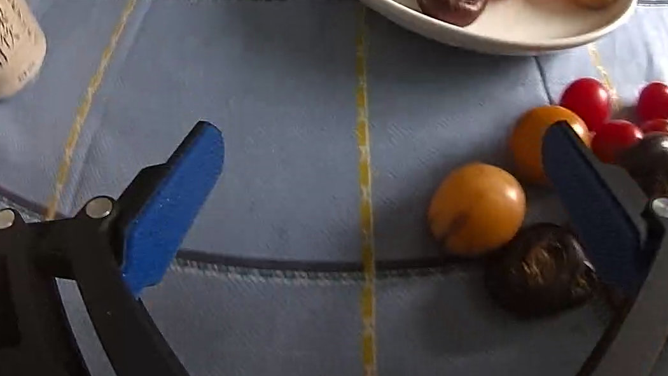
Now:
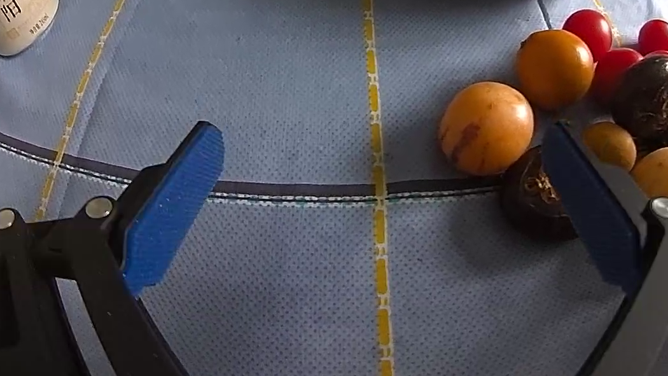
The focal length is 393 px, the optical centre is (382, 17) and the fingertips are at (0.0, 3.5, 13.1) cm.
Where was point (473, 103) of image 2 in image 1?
[465, 192]
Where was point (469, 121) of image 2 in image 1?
[459, 209]
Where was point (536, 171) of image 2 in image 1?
[525, 256]
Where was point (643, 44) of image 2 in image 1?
[641, 111]
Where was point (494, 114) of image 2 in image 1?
[484, 201]
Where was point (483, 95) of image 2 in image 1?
[474, 182]
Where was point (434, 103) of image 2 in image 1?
[425, 180]
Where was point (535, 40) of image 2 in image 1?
[531, 118]
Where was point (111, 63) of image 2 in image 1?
[99, 120]
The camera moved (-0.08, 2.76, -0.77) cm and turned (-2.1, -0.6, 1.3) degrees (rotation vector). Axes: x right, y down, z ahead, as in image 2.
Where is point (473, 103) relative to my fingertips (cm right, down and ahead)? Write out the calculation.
Match in image 1: (465, 192)
Lens distortion: too large to triangulate
Estimated depth ≈ 15.0 cm
Right of the camera ≈ 3.6 cm
Down from the camera ≈ 3.4 cm
Offset = (right, down, depth) - fingertips = (3.6, 3.4, 15.0) - (0.0, 3.5, 13.1) = (3.6, -0.1, 1.9) cm
Between the fingers? no
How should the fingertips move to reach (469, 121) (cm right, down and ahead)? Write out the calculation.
Match in image 1: (459, 209)
Lens distortion: too large to triangulate
Estimated depth ≈ 14.5 cm
Right of the camera ≈ 3.4 cm
Down from the camera ≈ 4.0 cm
Offset = (right, down, depth) - fingertips = (3.4, 4.0, 14.5) - (0.0, 3.5, 13.1) = (3.4, 0.5, 1.4) cm
Between the fingers? maybe
